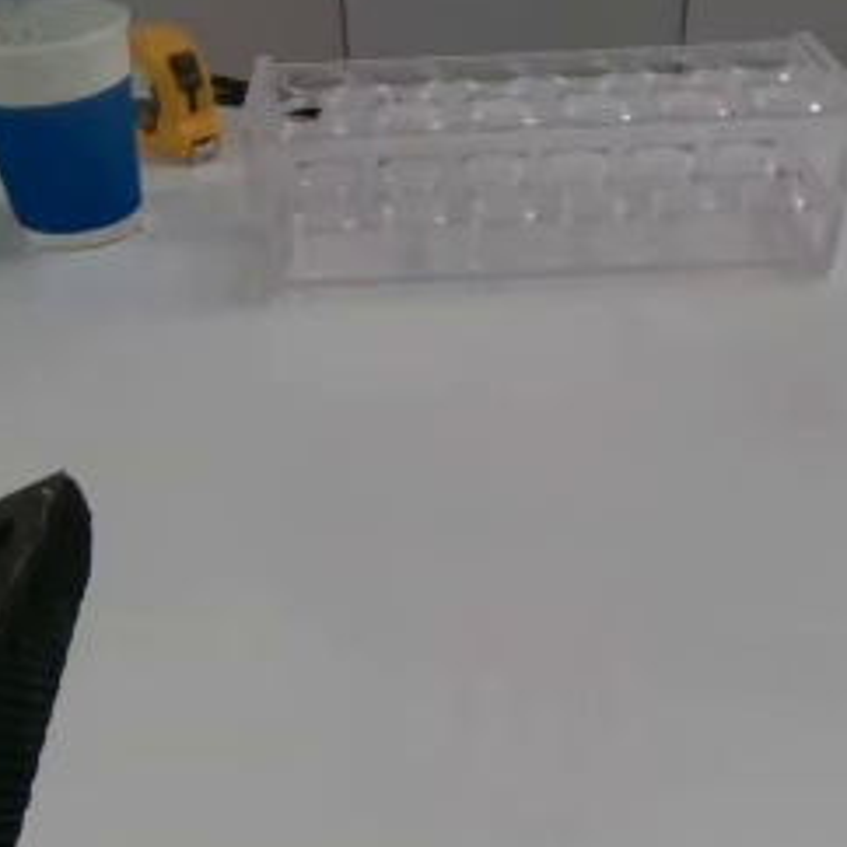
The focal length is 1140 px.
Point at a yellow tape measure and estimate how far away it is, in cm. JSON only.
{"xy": [180, 127], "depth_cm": 57.9}
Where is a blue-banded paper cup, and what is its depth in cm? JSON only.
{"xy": [40, 78], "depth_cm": 46.3}
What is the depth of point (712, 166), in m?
0.45
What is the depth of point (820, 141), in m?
0.44
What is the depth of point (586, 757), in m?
0.28
